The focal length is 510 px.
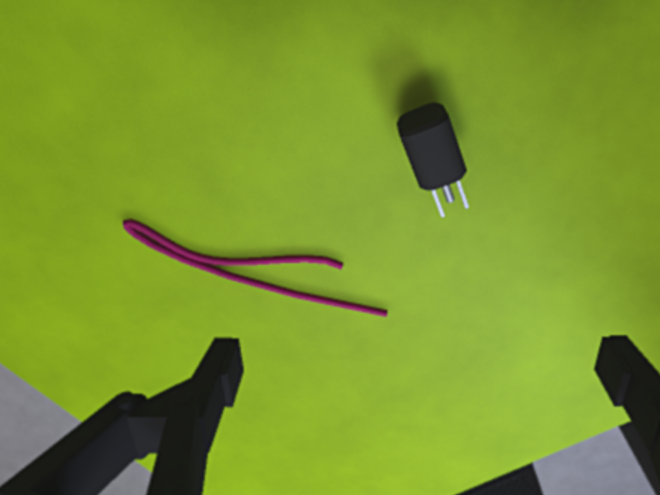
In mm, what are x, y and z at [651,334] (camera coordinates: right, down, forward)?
(206, 56, 320)

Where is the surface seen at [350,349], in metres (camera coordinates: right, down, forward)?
(0.014, 0.066, 0.337)

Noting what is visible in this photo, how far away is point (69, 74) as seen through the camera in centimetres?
25.6

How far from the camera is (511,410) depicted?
35.9cm

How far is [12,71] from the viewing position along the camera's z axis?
0.256 metres

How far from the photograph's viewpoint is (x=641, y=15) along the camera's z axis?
0.744 feet

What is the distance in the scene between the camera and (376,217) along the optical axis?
11.30 inches

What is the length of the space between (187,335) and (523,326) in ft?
0.701

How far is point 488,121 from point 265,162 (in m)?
0.118

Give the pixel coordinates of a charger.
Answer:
(433, 150)

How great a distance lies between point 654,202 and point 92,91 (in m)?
0.302

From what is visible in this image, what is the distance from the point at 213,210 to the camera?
0.950 ft

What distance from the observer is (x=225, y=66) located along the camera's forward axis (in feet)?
0.818

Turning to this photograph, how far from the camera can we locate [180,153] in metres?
0.273
